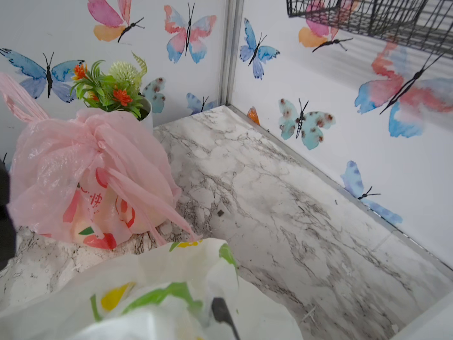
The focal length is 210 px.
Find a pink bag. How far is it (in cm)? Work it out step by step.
Location: (94, 189)
Edge pixels: (66, 241), (106, 112)
Size in the image = √((106 - 66)² + (241 - 112)²) = 135 px
Real size ≈ 17.9 cm
Depth = focal length · real size / size in the image = 210 · 17.9 / 135 = 27.8 cm
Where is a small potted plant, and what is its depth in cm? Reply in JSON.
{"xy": [109, 91], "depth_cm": 35.7}
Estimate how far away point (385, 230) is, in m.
0.389
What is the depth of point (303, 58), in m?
0.460
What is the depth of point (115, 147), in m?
0.288
